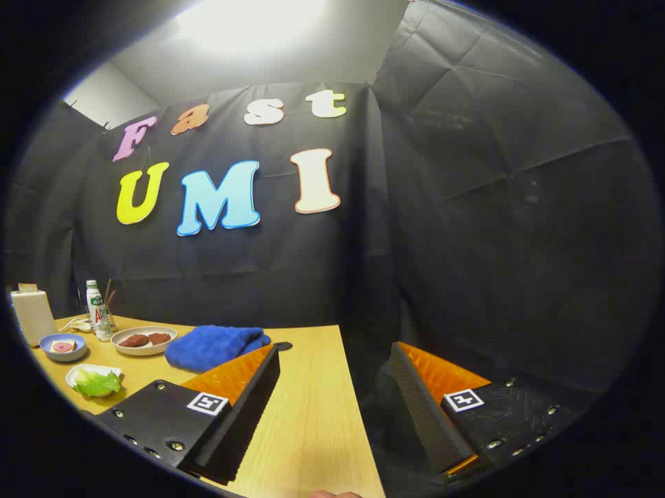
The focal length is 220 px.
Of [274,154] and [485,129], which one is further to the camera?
[274,154]

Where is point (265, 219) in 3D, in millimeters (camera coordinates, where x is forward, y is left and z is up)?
(616, 192, 97)

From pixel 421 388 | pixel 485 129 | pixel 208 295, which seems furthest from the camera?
pixel 208 295

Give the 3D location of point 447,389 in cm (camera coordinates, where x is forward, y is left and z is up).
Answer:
(6.6, -4.9, -6.9)

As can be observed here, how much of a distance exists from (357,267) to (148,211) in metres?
0.764

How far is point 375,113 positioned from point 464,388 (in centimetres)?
88.6

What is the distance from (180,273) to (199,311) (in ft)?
0.483

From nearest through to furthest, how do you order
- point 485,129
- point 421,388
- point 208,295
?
point 421,388
point 485,129
point 208,295

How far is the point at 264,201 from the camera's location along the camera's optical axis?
621 millimetres

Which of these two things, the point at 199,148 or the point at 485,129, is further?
the point at 199,148

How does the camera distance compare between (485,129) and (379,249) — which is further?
(379,249)

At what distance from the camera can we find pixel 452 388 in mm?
66

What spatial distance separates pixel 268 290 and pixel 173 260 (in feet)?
1.104

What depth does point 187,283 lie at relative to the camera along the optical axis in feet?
1.861

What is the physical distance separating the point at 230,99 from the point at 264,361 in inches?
40.98

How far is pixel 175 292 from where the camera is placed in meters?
0.558

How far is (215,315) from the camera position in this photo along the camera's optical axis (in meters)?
0.567

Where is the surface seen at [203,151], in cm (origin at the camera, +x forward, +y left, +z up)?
(61.6, 45.9, 40.0)

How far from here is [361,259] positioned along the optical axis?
0.667 metres

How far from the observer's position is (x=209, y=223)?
59.4 cm

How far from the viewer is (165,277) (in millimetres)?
559

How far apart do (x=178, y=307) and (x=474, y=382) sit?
29.45 inches

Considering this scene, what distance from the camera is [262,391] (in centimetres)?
8.3
